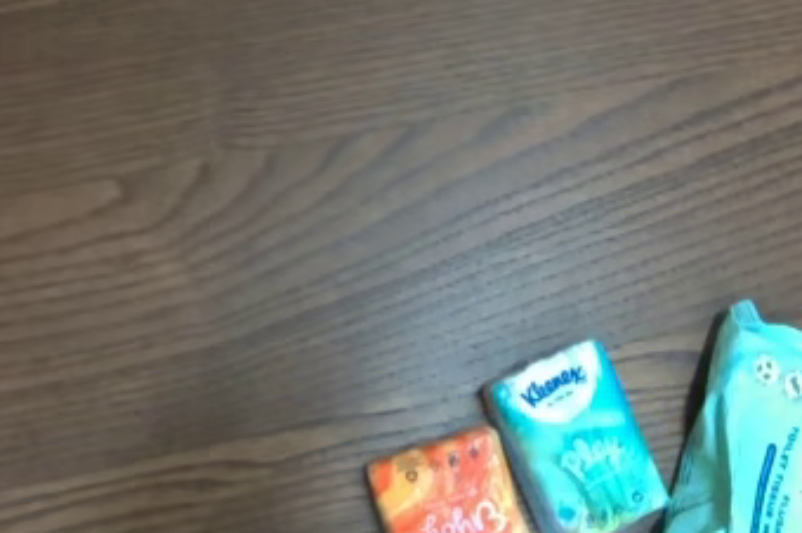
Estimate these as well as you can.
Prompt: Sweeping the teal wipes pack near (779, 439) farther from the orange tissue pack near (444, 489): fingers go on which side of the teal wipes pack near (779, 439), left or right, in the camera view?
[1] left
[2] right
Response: [1]

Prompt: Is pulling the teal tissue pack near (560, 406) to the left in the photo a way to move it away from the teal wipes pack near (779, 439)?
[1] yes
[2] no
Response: [1]

